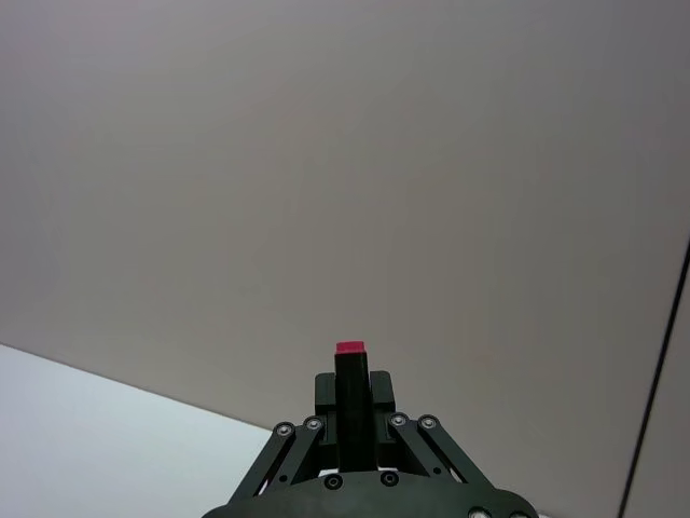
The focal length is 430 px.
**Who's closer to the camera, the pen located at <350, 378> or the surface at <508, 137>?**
The pen located at <350, 378>.

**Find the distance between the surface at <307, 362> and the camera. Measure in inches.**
18.4 inches.

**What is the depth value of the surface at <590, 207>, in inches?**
12.6 inches.

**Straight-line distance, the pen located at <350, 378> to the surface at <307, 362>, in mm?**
327 millimeters.

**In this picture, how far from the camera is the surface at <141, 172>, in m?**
0.477 meters.

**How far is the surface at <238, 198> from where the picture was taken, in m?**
0.441 meters.

